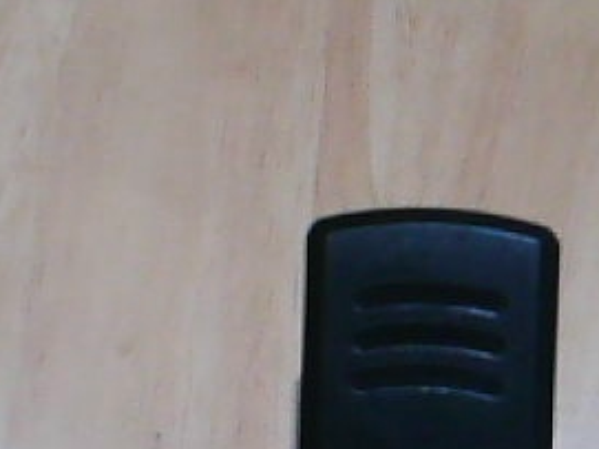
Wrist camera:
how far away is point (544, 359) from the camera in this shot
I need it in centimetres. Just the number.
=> 13.2
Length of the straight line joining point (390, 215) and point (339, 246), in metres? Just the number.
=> 0.007
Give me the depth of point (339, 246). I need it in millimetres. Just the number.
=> 135
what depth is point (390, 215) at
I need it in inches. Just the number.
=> 5.3
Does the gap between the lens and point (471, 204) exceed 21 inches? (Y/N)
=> N
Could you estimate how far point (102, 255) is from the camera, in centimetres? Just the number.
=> 24.1
